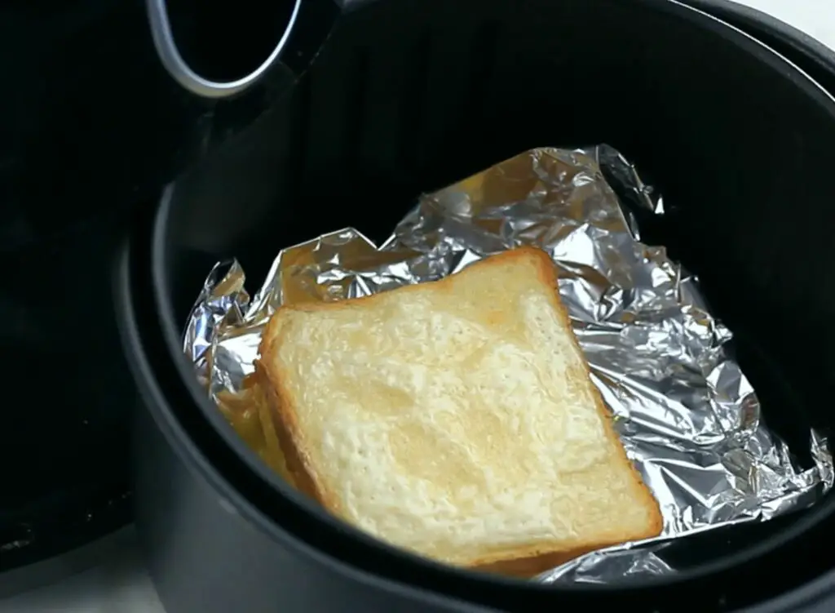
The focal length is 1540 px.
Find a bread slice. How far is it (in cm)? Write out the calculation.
Pixel: (457, 418)
Edges: (267, 335), (660, 518)
Apparent size = sqrt((660 - 267)^2 + (518 - 335)^2) = 434 px
Physical size ≈ 14.5 cm
Depth = focal length * physical size / apparent size = 1540 * 14.5 / 434 = 51.5 cm
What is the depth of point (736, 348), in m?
0.589
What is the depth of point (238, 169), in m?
0.512
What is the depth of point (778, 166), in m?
0.545
